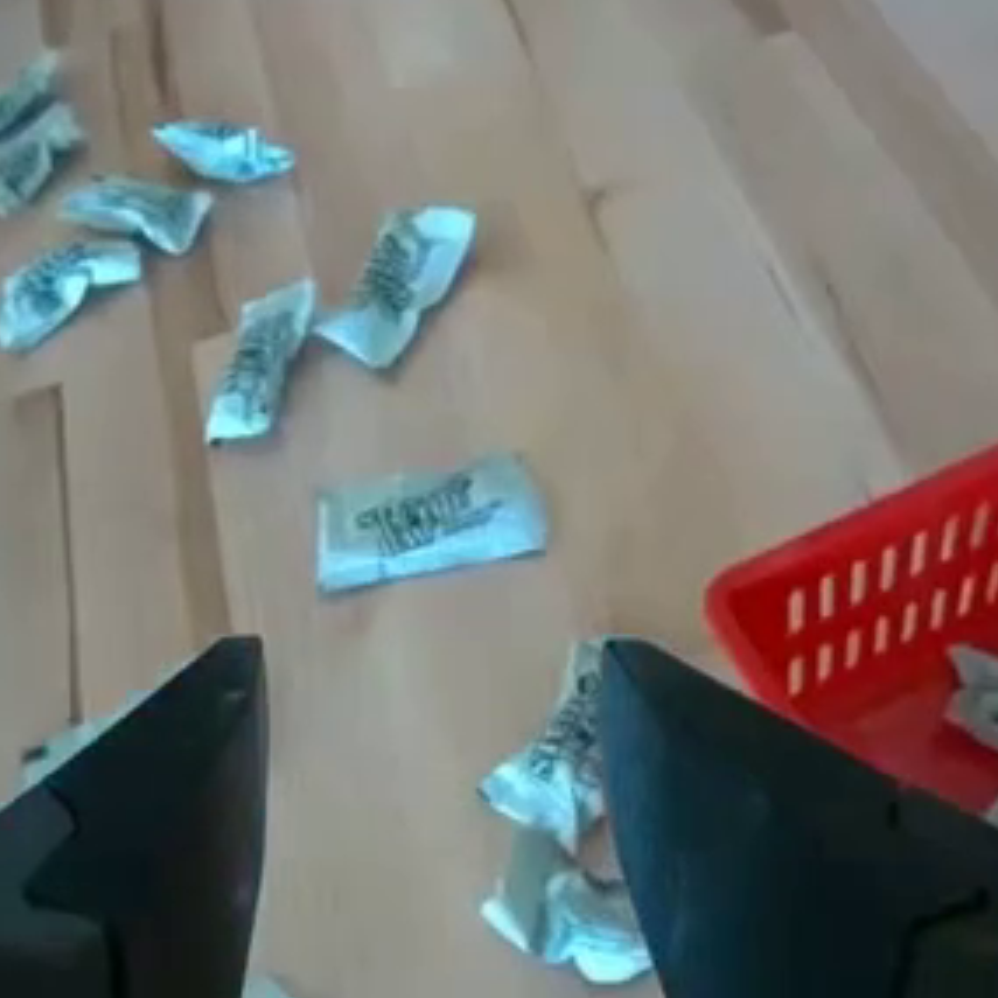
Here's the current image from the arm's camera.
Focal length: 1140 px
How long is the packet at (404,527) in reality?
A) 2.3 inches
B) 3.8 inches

A

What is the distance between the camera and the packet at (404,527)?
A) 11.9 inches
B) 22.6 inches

A

